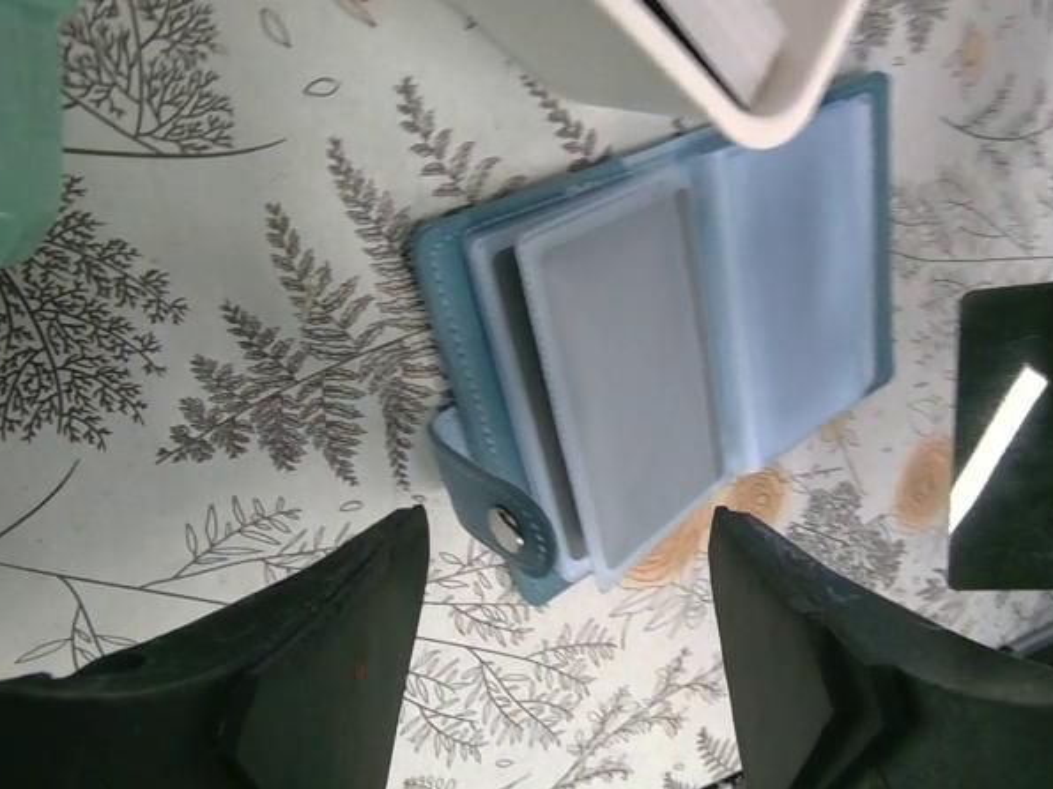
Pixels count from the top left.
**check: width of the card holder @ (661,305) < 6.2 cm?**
Nope

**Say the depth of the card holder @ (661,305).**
Around 19.2 cm.

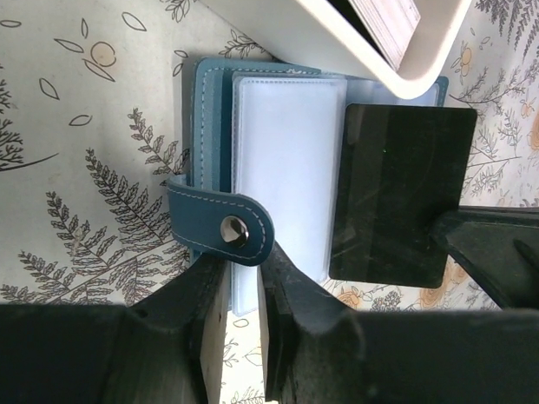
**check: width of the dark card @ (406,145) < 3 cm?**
Nope

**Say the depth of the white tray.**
Around 9.5 cm.

